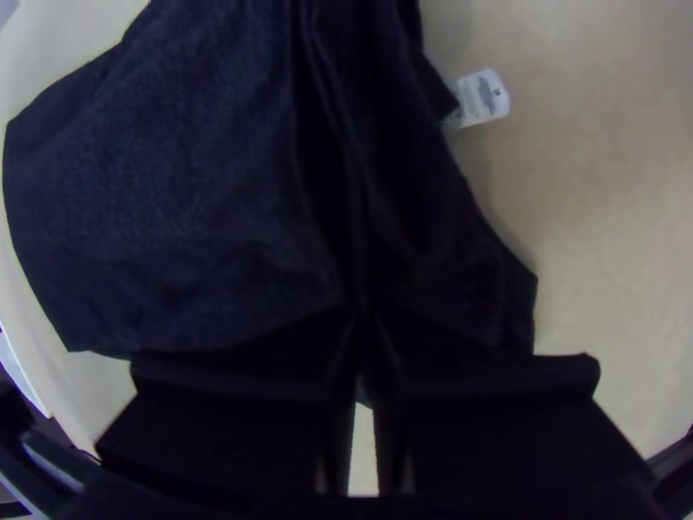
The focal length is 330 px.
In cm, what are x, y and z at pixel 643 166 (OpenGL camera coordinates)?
(13.4, 3.8, -10.0)

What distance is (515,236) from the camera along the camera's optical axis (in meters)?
0.12

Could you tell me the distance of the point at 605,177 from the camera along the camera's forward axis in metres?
0.11

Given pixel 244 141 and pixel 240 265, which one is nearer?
pixel 244 141

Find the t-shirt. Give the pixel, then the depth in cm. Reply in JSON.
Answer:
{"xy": [184, 192], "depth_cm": 12.4}

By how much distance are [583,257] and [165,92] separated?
0.20m

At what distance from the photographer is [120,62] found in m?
0.12

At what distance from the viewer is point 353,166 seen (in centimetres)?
10.5

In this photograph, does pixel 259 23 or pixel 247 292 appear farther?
pixel 247 292

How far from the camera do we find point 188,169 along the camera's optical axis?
0.398 feet

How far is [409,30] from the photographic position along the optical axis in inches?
3.78

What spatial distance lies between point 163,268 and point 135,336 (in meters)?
0.07

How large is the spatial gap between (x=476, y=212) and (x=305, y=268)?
68mm

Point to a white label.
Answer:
(483, 96)

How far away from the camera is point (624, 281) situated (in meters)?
0.12

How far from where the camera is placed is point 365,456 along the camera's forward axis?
7.58 inches

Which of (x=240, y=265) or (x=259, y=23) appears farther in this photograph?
(x=240, y=265)

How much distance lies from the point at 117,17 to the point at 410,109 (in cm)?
19.5

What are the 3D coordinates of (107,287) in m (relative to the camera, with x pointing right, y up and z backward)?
(-0.153, -0.023, -0.171)
